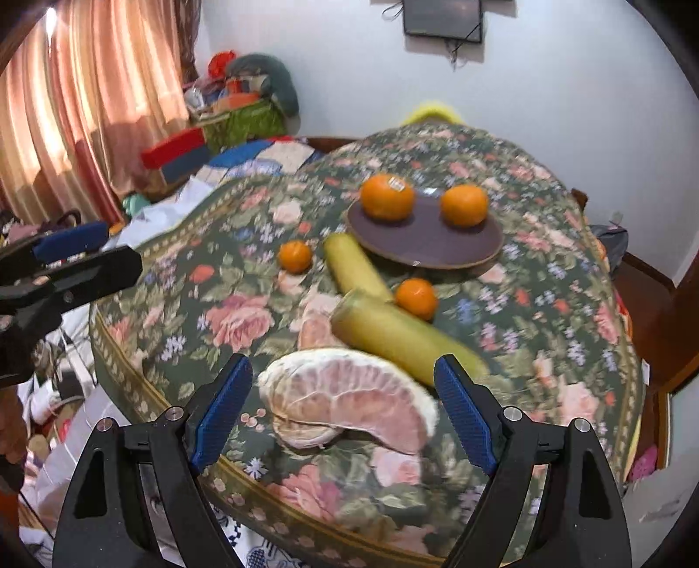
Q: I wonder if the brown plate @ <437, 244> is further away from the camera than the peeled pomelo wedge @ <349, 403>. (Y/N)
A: Y.
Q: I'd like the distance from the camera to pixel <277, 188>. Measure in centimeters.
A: Looks like 38.1 cm.
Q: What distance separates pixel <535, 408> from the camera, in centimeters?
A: It's 16.1 cm away.
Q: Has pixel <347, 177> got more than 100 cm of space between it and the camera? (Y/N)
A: N.
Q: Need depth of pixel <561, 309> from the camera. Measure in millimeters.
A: It's roughly 230 mm from the lens.
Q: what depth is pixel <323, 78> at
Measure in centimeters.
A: 127.8 cm from the camera.
